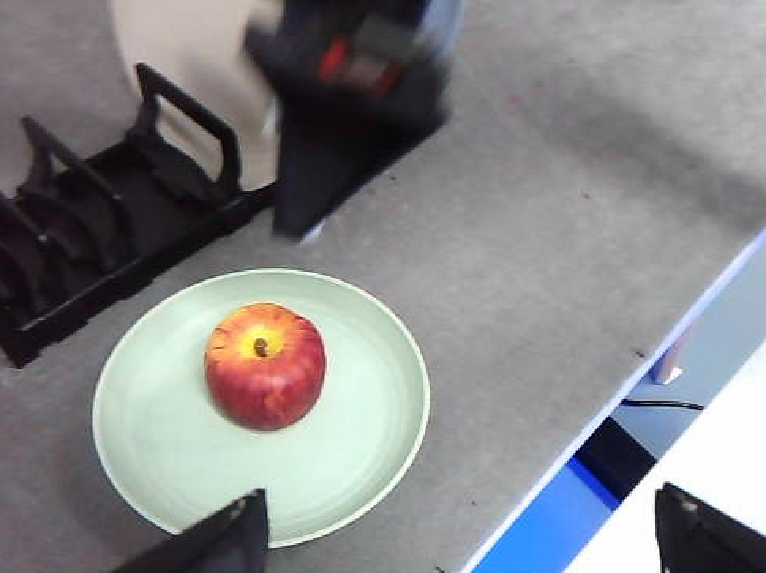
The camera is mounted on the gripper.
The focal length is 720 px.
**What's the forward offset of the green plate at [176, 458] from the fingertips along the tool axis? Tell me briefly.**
About 27.8 cm.

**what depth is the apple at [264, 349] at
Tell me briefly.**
It's about 41.6 cm away.

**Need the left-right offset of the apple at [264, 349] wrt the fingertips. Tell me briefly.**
Close to 11.6 cm left.

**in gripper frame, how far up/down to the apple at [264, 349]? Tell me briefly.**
It's 6.5 cm down in the gripper's frame.

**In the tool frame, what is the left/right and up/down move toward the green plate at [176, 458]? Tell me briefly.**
Move 17.6 cm left and 13.6 cm down.

